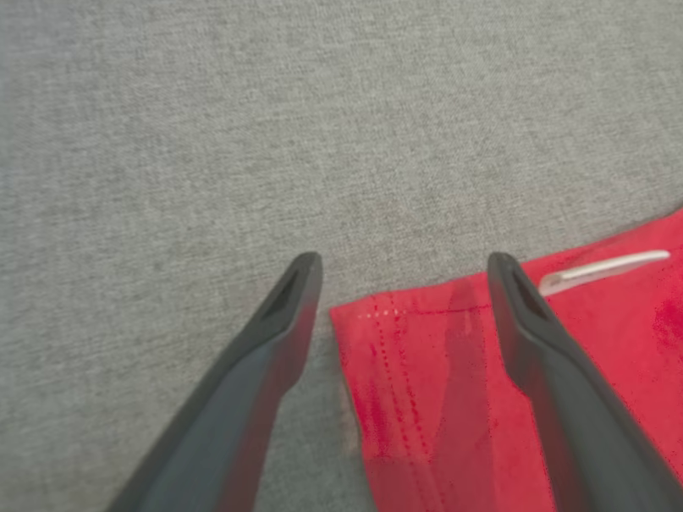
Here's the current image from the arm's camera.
The point at [106, 466] and the point at [610, 54]: which one is nearer to the camera? Reply in plain English.
=> Looking at the point at [106, 466] and the point at [610, 54], what sits nearer the lens is the point at [106, 466].
how far away is the point at [448, 19] from the camera in this shot
Reply in plain English.
=> The distance from the camera to the point at [448, 19] is 147 millimeters.
Please report the distance between the lens and the point at [340, 89]. Reply in plain English.
=> Looking through the camera, the point at [340, 89] is about 136 millimeters away.
What's the length of the vector from the point at [610, 54] to the point at [347, 26]? Reply in plain English.
=> The distance from the point at [610, 54] to the point at [347, 26] is 109 millimeters.
how far is the point at [448, 19] from the point at [340, 89] in real life
Reply in plain English.
=> From the point at [340, 89] to the point at [448, 19] it is 54 millimeters.
What's the distance to the point at [338, 222] from the camera position? Reply in plain English.
=> The point at [338, 222] sits 126 millimeters from the camera.
